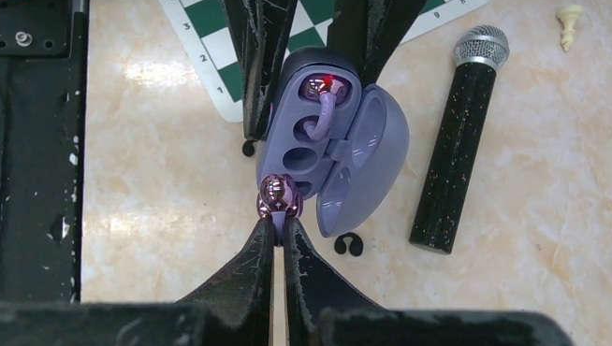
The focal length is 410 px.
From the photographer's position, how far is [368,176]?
0.445 ft

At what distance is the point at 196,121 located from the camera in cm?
38.1

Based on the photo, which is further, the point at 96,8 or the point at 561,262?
the point at 561,262

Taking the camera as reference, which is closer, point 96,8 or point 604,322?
point 96,8

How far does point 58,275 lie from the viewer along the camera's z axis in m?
0.338

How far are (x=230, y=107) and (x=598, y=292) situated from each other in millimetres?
414

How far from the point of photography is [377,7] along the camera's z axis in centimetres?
14.2

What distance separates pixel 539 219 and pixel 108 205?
16.62 inches

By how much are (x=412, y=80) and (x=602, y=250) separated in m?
0.264

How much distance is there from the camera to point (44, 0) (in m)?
0.367

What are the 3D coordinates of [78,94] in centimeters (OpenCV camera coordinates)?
(-21.2, -7.3, 36.7)

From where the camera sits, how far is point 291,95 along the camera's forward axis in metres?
0.132

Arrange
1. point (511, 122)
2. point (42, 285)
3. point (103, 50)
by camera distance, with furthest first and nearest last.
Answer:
1. point (511, 122)
2. point (103, 50)
3. point (42, 285)

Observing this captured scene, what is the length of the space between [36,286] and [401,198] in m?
0.337

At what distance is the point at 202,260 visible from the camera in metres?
0.361

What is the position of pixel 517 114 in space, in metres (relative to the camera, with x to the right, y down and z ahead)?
(0.226, -0.063, 0.438)

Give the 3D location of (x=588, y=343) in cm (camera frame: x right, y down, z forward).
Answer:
(27.8, 16.9, 40.5)

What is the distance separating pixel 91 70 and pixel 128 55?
3.7 centimetres

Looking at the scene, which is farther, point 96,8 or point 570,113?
point 570,113

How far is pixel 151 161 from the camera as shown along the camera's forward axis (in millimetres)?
368

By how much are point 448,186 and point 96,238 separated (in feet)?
1.048

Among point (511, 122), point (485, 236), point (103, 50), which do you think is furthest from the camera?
point (511, 122)

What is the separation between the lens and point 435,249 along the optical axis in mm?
359
